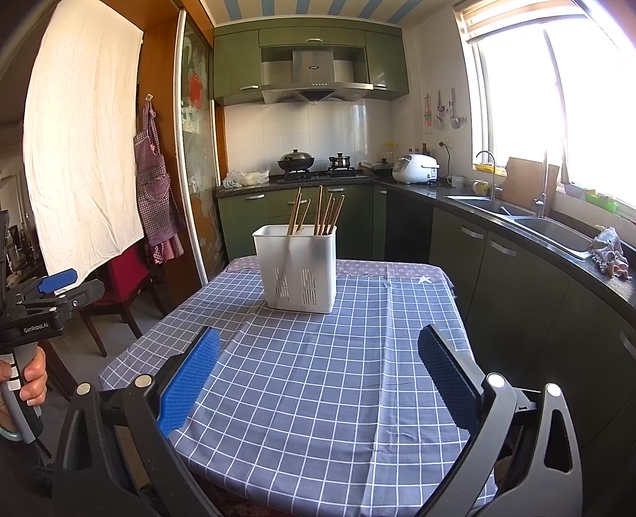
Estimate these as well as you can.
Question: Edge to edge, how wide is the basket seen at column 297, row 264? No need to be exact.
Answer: 14 centimeters.

